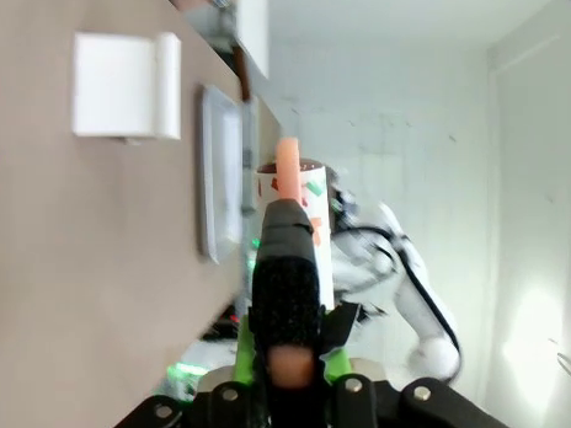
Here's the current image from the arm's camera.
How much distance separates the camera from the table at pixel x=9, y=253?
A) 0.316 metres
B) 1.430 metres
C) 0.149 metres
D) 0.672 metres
A
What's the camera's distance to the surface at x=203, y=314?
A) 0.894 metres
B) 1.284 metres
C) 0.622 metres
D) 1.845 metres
A
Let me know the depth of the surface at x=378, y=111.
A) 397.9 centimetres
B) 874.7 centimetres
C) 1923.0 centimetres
A
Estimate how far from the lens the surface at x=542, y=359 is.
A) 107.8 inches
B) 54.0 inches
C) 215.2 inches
A
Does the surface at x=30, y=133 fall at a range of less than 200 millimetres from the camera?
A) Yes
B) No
B
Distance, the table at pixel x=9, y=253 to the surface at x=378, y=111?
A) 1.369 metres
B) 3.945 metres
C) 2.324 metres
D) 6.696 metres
B
